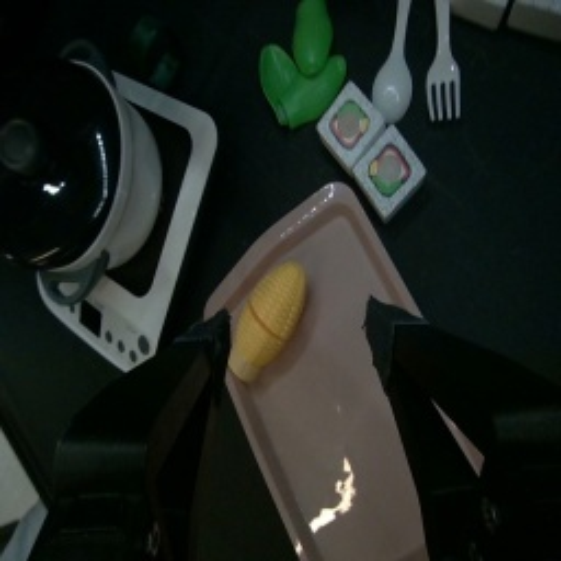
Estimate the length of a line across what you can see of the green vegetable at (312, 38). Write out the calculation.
Physical size ≈ 3.0 cm
Opposite edges: (294, 38), (331, 38)
Apparent size = 331 − 294 = 37 px
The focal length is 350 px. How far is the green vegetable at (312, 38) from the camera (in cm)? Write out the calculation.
Depth = focal length × physical size / apparent size = 350 × 3.0 / 37 = 28.4 cm
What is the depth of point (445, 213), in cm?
24.6
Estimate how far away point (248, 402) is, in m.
0.28
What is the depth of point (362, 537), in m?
0.25
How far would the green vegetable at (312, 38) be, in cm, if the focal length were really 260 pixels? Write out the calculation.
Depth = focal length × physical size / apparent size = 260 × 3.0 / 37 = 21.1 cm
